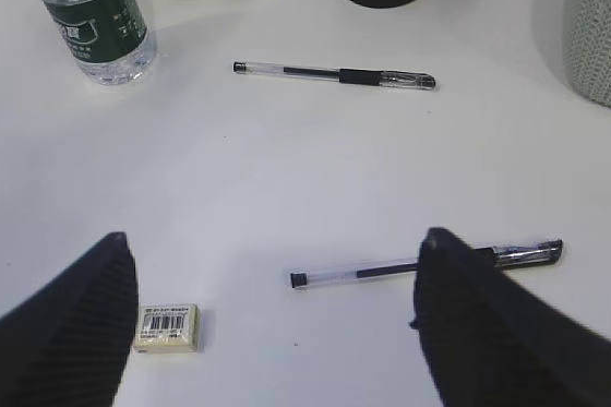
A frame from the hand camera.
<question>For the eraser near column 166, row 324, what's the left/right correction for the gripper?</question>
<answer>Should be 5.4 centimeters left.</answer>
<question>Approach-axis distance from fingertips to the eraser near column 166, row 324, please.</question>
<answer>Approximately 12.0 centimeters.</answer>
